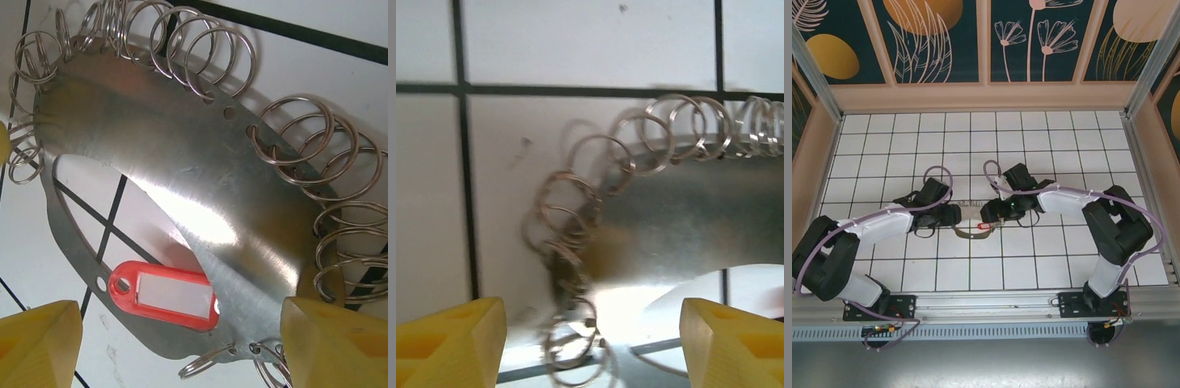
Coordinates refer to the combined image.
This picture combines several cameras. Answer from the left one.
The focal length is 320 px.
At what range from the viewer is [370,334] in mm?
73

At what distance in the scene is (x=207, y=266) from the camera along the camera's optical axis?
0.396ft

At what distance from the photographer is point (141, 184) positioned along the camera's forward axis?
13.4cm

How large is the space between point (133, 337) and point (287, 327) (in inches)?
3.57

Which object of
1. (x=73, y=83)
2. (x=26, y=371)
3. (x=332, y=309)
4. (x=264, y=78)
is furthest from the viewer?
(x=73, y=83)

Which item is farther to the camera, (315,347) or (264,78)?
(264,78)

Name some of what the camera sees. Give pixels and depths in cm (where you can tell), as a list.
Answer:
- red tag (161, 294): 13.0 cm
- keyring (204, 96)

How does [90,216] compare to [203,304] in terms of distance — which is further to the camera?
[90,216]

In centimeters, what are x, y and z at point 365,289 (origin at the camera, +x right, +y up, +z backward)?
(5.1, -2.8, -9.7)

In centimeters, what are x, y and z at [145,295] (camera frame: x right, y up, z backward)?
(-2.0, -4.3, -13.1)

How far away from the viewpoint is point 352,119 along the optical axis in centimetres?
9.3

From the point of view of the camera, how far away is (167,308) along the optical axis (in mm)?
130

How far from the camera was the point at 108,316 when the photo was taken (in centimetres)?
16.0

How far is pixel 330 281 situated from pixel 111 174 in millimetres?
100

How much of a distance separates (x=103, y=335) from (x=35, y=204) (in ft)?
0.280

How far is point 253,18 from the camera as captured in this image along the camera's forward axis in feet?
0.344

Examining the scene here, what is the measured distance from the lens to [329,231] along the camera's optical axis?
98mm

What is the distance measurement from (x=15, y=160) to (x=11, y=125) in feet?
0.070
